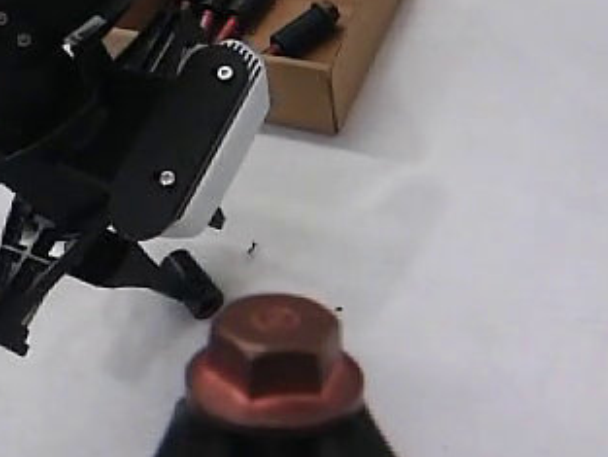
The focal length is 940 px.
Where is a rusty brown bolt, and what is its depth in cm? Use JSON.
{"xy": [274, 368], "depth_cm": 9.5}
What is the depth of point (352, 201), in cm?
48.9
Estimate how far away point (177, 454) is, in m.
0.091
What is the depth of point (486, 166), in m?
0.490
